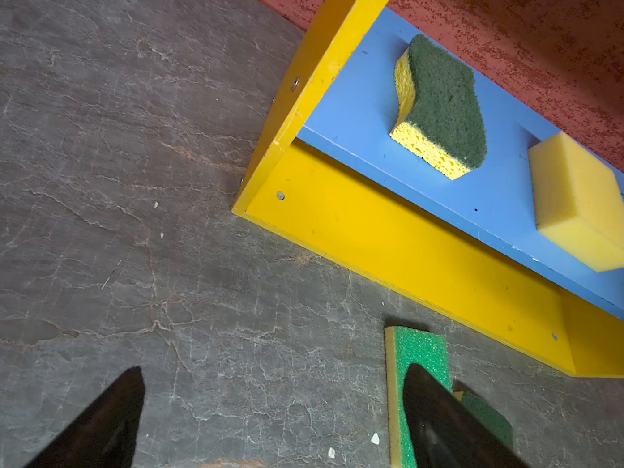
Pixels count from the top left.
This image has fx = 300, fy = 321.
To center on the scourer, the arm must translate right.
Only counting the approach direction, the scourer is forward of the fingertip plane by 18.1cm.
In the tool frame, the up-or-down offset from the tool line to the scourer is 5.3cm up.
